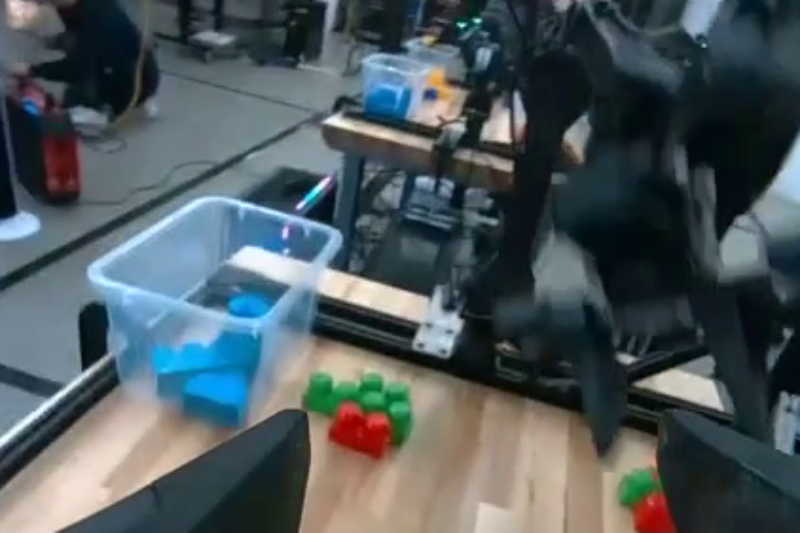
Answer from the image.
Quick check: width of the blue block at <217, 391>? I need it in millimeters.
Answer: Somewhere near 68 mm.
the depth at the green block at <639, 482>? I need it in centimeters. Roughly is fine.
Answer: It's roughly 66 cm from the lens.
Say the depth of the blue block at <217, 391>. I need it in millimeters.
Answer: 634 mm, roughly.
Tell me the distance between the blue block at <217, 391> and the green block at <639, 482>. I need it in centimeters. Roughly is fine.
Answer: Around 46 cm.
